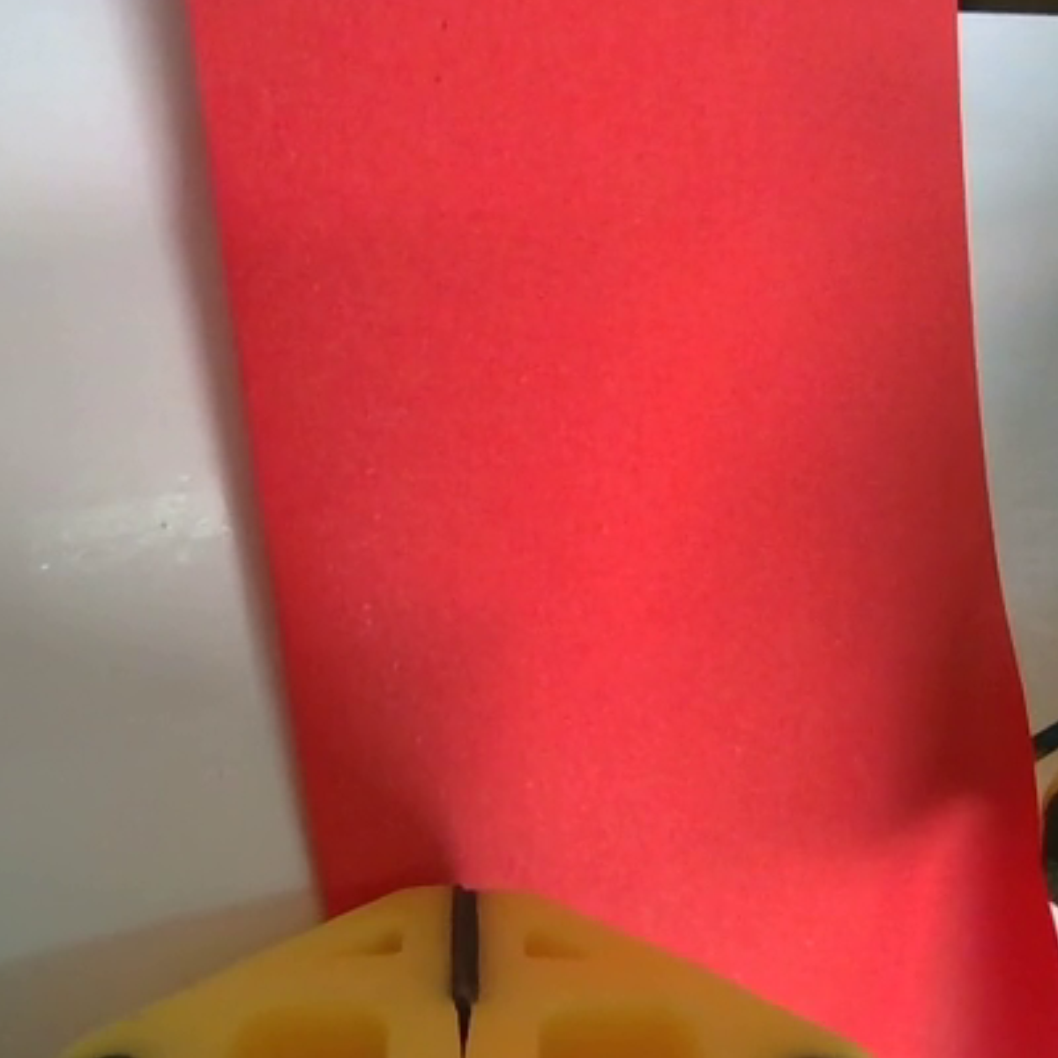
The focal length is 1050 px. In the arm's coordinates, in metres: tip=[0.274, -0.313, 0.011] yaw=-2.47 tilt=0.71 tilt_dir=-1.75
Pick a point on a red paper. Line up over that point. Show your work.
Red paper: at (593, 223)
Spot straight below the gripper: (450, 933)
Offset right in the picture: about 0.014 m
Offset up in the picture: about 0.066 m
Picture right, in the arm's axes = (cos(yaw), sin(yaw)) = (cos(-2.47), sin(-2.47)) = (-0.783, -0.622)
Picture up, in the arm's axes = (-sin(yaw), cos(yaw)) = (0.622, -0.783)
Move = offset right * picture right + offset up * picture up = 0.014 * (-0.783, -0.622) + 0.066 * (0.622, -0.783) = (0.030, -0.060) m
Goal = tip + move = (0.274, -0.313) + (0.030, -0.060) = (0.304, -0.373) m
Distance to move = sqrt(0.030^2 + (-0.060)^2) = 0.067 m
Lined up before the move (within 0.02 m)? 0.067 >= 0.02, so no
